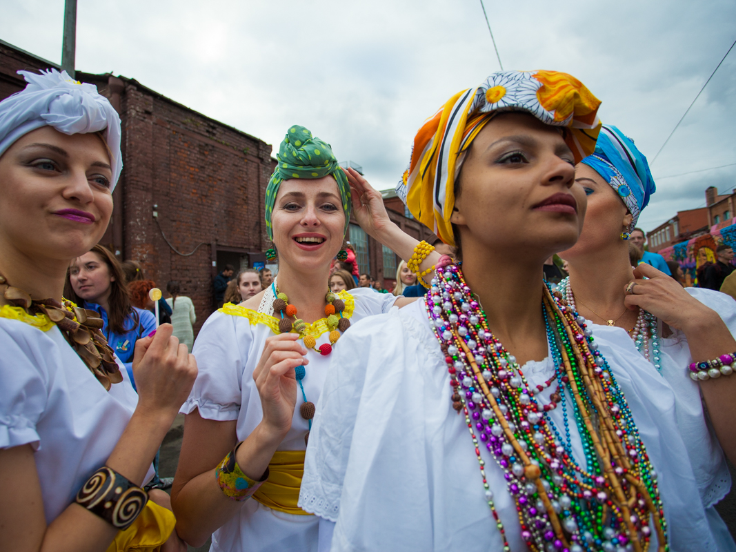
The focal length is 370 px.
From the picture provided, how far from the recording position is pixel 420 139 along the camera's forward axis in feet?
4.22

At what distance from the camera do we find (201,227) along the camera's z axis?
30.9ft

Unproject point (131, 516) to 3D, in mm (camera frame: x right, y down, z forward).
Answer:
(-628, 637, 969)

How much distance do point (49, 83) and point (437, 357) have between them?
1.54 metres

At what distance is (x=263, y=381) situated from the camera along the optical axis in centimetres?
127

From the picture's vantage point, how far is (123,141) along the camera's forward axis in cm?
788

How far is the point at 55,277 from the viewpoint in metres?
1.17

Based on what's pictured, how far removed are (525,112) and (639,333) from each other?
110 cm

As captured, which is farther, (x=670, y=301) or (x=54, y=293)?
(x=670, y=301)

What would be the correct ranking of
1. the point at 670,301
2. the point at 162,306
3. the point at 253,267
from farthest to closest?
the point at 253,267, the point at 162,306, the point at 670,301

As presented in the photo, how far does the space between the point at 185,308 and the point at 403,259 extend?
16.3 feet

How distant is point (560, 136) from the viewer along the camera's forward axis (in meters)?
1.16

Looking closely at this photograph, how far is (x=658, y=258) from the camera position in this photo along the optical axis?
4.65 metres

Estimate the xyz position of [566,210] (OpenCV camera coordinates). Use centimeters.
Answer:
(55, -18, 105)

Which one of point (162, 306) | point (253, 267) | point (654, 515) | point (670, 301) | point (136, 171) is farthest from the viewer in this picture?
point (253, 267)

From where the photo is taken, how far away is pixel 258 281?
505 centimetres

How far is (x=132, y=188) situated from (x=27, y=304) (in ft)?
27.4

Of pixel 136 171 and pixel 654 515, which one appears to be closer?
pixel 654 515

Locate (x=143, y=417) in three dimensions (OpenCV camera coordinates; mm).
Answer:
(-681, 428, 1109)

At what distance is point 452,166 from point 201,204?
9.59 meters

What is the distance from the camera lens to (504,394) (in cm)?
108

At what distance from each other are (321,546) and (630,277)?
1700 millimetres

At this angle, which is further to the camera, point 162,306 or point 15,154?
point 162,306
